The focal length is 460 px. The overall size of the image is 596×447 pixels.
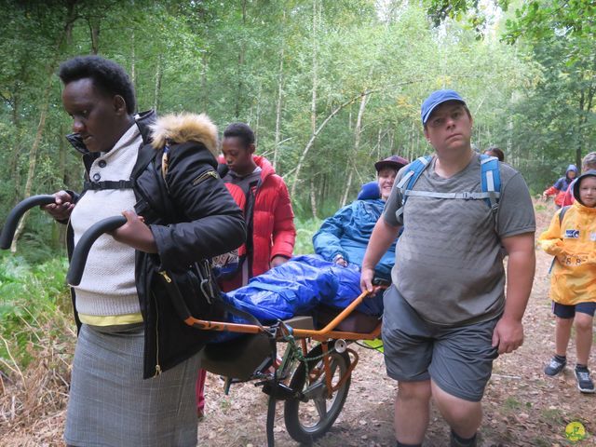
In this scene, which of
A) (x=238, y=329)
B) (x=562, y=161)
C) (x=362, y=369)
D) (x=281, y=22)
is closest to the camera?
(x=238, y=329)

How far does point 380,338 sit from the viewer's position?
3348 millimetres

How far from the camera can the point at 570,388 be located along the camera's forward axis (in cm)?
455

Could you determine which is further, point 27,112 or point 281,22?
point 281,22

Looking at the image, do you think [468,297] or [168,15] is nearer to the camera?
[468,297]

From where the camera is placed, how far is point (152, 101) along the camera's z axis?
15.2 m

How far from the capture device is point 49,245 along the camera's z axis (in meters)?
11.8

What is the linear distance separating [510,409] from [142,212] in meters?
3.79

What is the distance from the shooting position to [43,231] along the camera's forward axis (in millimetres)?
12562

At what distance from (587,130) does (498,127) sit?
5.44 meters

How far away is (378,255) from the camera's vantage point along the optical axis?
3.09 meters

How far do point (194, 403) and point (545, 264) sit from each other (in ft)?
35.7

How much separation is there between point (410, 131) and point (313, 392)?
27.5 meters

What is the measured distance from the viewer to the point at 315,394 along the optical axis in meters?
3.32

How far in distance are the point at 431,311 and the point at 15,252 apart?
959cm

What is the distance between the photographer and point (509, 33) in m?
6.96

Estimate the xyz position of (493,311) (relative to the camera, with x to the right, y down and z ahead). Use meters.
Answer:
(1.05, 0.47, 2.47)

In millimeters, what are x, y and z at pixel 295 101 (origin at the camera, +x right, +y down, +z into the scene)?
(-95, -4965, 18828)

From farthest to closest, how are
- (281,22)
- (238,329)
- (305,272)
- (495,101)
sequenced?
1. (495,101)
2. (281,22)
3. (305,272)
4. (238,329)

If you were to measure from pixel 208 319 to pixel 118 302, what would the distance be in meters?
0.44

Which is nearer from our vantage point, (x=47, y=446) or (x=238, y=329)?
(x=238, y=329)

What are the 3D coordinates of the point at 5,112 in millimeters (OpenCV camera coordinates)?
(-7935, -3015, 12484)

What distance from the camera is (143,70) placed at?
13.8 metres
